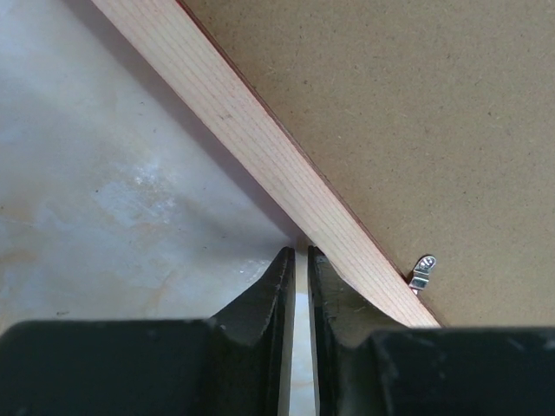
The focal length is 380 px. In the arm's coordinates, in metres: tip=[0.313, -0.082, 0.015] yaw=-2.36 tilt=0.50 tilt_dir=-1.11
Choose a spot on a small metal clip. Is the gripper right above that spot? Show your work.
Small metal clip: at (427, 262)
Spot straight below the gripper: (300, 252)
Error right in the picture ≈ 0.057 m
Error up in the picture ≈ -0.010 m
Picture right, in the arm's axes = (cos(yaw), sin(yaw)) = (cos(-2.36), sin(-2.36)) = (-0.710, -0.704)
Picture up, in the arm's axes = (-sin(yaw), cos(yaw)) = (0.704, -0.710)
Move = error right × picture right + error up × picture up = 0.057 × (-0.710, -0.704) + (-0.010) × (0.704, -0.710) = (-0.048, -0.033) m
Target = tip + move = (0.313, -0.082) + (-0.048, -0.033) = (0.265, -0.115) m
Length of the move = √((-0.048)² + (-0.033)²) = 0.058 m
Lined up (within 0.02 m)? 0.058 ≥ 0.02, so no
